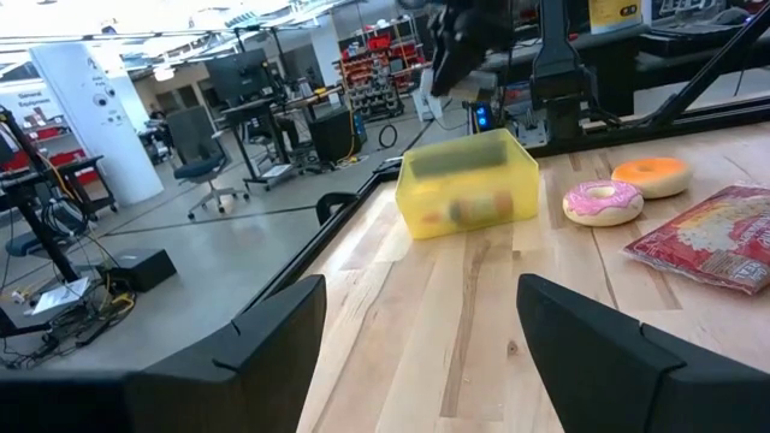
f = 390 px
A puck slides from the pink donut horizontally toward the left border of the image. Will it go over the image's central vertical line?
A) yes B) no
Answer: A
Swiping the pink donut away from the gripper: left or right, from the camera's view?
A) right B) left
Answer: A
